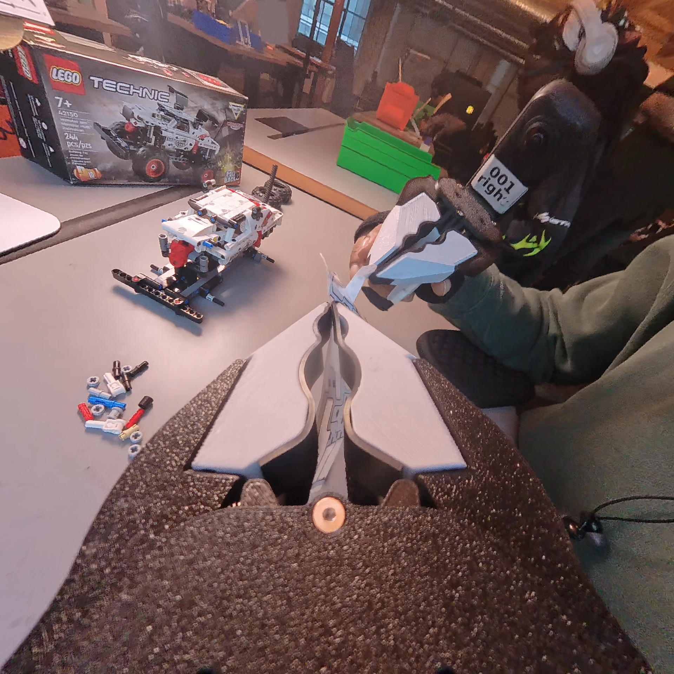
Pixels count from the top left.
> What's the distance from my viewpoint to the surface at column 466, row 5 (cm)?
406.6 centimetres or so.
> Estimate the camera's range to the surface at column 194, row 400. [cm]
Approximately 8.3 centimetres.
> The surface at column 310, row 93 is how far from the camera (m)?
3.886 metres from the camera.
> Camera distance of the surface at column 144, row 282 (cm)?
The surface at column 144, row 282 sits about 28.9 centimetres away.
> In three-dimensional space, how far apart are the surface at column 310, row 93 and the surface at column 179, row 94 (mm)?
About 4601 millimetres.
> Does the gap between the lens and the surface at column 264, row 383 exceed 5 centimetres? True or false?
True
